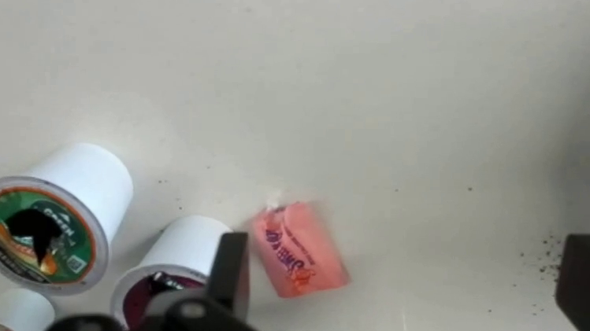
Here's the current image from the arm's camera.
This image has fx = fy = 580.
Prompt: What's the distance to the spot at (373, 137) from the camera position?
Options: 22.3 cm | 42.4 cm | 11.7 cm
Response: 22.3 cm

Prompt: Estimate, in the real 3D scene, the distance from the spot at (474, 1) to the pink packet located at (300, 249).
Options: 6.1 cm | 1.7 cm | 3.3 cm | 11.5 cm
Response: 11.5 cm

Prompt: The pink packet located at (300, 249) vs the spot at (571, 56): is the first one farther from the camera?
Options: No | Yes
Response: Yes

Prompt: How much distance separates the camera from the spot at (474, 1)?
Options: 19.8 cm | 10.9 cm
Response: 19.8 cm

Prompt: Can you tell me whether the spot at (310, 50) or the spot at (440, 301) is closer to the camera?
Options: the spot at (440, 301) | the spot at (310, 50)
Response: the spot at (310, 50)

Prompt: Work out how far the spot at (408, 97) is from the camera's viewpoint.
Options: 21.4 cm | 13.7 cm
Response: 21.4 cm

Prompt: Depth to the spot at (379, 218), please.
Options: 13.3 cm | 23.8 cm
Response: 23.8 cm

